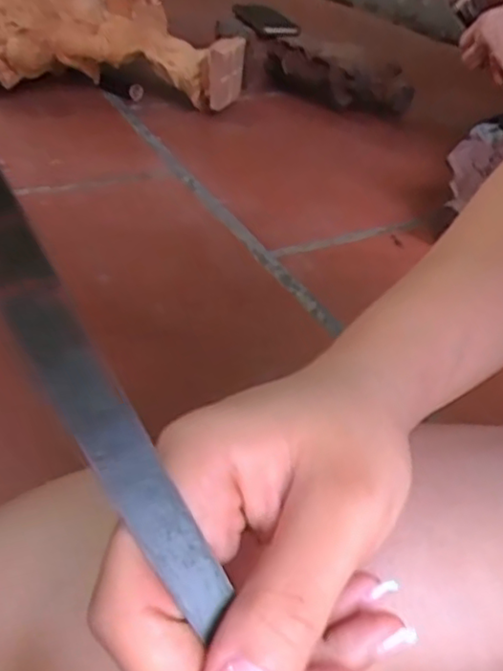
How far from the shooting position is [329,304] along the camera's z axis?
653 millimetres

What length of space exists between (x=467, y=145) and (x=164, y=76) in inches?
21.52

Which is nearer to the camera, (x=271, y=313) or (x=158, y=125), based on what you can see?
(x=271, y=313)

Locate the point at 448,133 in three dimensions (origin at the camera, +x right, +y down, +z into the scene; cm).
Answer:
(36.2, -36.5, 116.2)

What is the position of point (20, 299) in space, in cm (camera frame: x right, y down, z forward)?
(-5.1, -0.8, 14.8)

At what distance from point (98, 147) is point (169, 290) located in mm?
407

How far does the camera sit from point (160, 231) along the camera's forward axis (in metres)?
0.762

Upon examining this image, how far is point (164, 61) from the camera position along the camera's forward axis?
106.3 centimetres

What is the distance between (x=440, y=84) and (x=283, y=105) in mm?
324

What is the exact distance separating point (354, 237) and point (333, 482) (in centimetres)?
65.0

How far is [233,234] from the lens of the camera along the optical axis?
2.482 feet

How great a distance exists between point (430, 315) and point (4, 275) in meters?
0.140

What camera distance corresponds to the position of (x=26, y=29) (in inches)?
39.67

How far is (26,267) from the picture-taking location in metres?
0.150

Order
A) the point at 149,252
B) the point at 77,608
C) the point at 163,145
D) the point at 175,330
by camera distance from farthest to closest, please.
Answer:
the point at 163,145
the point at 149,252
the point at 175,330
the point at 77,608

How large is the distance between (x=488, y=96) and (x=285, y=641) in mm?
1331

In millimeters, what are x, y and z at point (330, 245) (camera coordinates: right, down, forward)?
(95, -105, 756)

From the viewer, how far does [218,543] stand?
0.477 ft

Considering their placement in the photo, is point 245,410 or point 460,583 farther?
point 460,583

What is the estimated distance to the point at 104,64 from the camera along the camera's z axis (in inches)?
42.66

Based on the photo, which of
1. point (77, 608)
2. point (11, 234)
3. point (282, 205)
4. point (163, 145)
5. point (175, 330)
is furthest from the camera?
point (163, 145)

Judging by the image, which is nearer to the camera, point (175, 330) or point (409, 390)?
point (409, 390)

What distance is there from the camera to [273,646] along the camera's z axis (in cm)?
12.8
